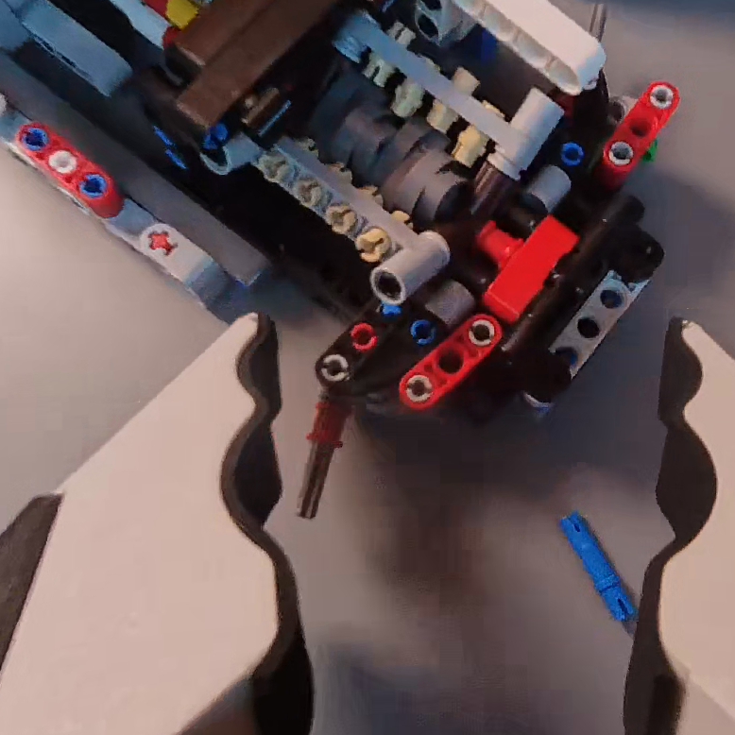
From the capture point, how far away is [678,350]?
0.116 metres

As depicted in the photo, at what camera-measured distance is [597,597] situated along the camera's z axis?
155 mm

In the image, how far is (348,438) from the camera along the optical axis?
16.8 centimetres

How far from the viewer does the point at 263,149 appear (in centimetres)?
14.3

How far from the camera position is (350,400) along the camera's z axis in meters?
0.153

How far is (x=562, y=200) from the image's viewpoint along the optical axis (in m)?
0.150
